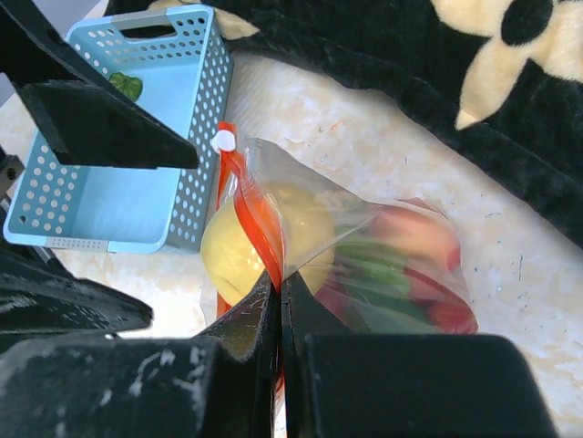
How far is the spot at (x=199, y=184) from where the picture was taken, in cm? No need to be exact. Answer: 40 centimeters
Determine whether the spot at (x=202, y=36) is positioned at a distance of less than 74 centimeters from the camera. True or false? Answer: True
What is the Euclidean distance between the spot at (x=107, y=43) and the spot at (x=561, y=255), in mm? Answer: 584 millimeters
